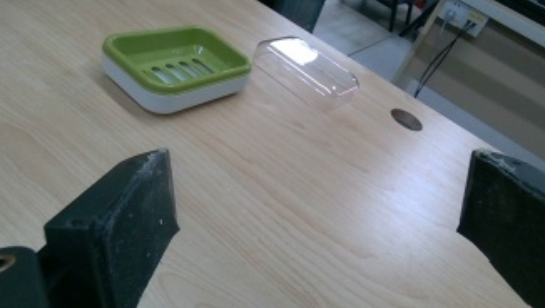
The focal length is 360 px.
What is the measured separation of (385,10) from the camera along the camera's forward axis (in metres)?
3.02

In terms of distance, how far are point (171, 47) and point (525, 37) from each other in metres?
1.26

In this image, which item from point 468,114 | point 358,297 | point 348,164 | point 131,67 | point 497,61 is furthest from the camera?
point 468,114

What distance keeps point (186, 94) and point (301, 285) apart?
0.19m

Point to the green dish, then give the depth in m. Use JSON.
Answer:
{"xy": [174, 61], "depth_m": 0.400}

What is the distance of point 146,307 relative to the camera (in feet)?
0.70

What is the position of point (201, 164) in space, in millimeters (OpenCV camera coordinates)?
(-59, 9, 310)

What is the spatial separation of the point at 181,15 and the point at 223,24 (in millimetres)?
58

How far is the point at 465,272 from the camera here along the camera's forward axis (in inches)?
12.18

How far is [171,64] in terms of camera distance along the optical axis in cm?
39.3

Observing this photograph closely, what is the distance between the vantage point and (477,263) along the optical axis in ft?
1.05

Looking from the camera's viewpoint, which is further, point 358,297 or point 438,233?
point 438,233

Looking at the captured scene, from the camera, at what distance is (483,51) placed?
1.24m

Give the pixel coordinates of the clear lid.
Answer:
(306, 69)

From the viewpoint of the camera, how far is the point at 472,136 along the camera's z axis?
51.6 cm

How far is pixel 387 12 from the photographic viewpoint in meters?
2.97

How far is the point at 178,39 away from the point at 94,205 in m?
0.37

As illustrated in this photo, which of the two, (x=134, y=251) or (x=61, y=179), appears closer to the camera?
(x=134, y=251)

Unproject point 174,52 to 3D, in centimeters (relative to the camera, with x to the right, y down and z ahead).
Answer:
(-10.6, -11.0, 40.5)
